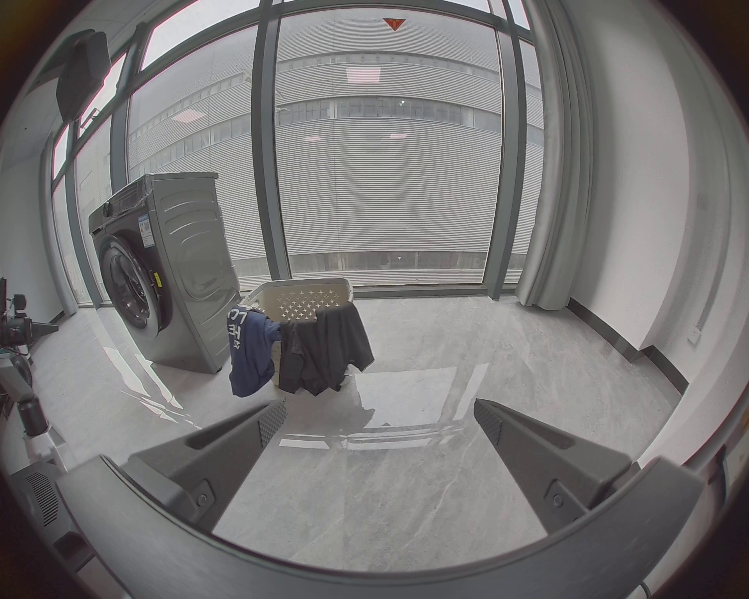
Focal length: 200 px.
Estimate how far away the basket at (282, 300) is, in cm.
74.6
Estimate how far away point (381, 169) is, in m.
1.084
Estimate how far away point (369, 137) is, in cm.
98.8
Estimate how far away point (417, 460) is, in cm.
49.0
